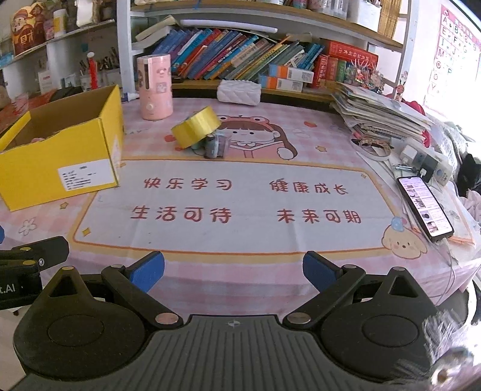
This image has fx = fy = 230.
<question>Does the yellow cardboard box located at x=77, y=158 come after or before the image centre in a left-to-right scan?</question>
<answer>Before.</answer>
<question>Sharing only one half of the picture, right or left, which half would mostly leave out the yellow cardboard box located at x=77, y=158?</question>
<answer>Right.</answer>
